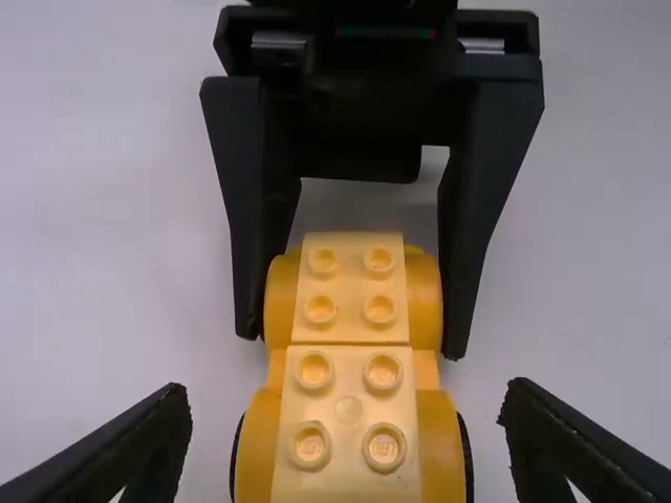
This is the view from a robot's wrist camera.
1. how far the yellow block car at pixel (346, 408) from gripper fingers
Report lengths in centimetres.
0.2 centimetres
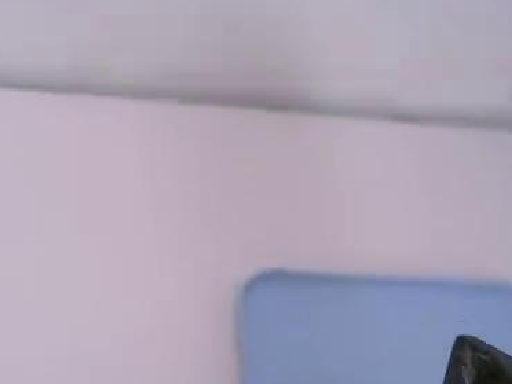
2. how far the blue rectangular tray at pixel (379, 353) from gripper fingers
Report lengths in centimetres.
37.2 centimetres
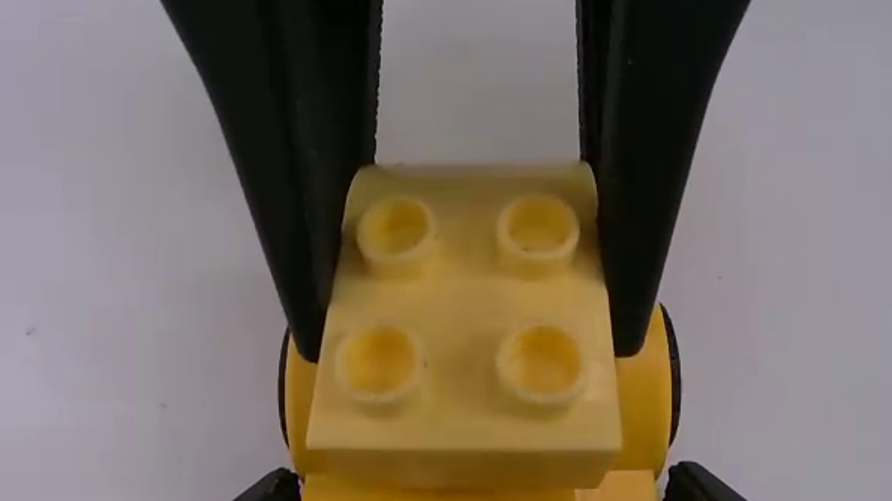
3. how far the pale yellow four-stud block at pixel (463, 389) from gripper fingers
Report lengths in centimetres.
3.8 centimetres
